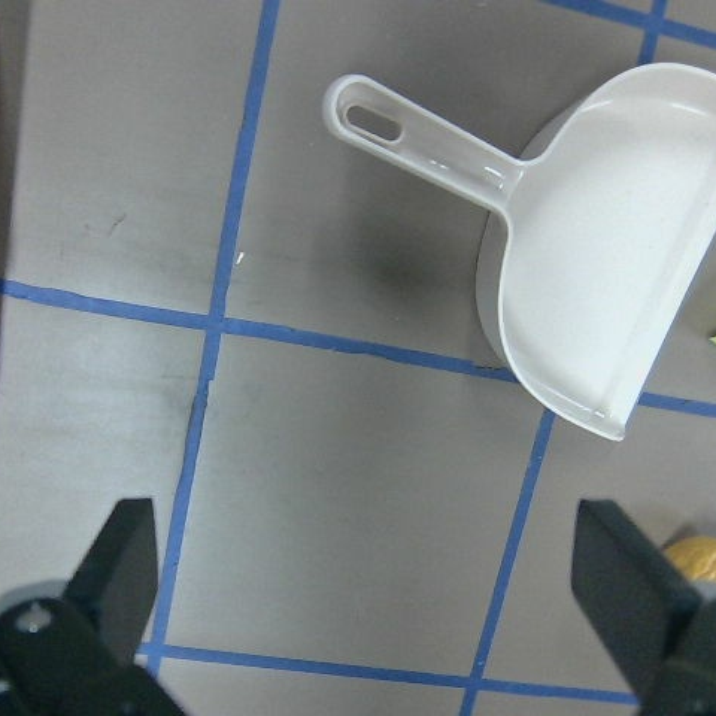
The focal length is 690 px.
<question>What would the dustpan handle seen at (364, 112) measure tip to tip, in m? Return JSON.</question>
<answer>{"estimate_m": 0.132}</answer>
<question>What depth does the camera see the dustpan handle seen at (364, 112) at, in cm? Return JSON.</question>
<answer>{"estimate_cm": 44.0}</answer>
